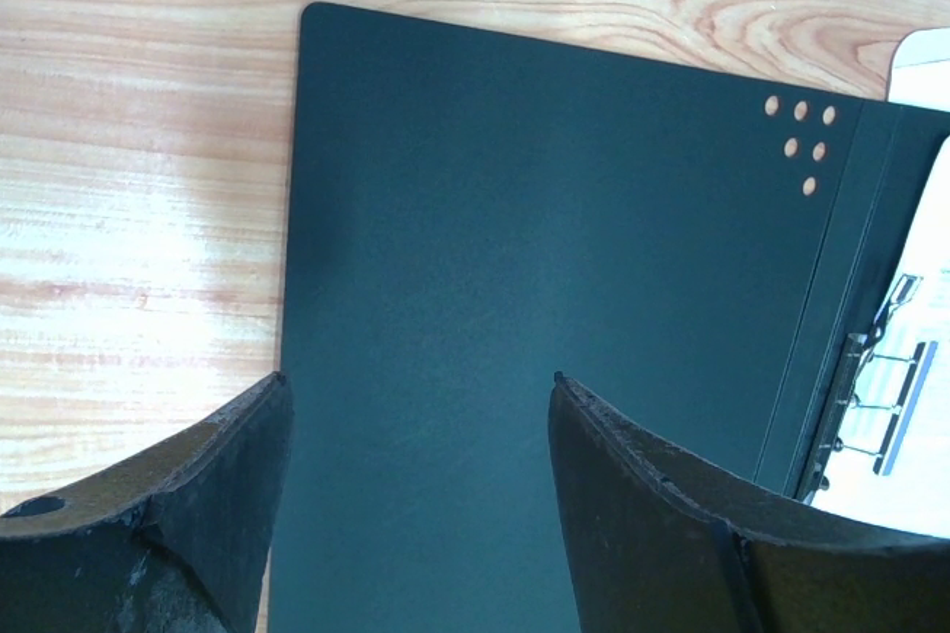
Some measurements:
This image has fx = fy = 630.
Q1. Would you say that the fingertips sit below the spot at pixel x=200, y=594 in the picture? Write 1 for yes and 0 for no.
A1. 0

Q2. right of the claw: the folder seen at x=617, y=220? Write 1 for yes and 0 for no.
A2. 1

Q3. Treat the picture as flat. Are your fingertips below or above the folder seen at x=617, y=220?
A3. below

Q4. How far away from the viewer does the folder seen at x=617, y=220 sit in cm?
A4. 25.3 centimetres

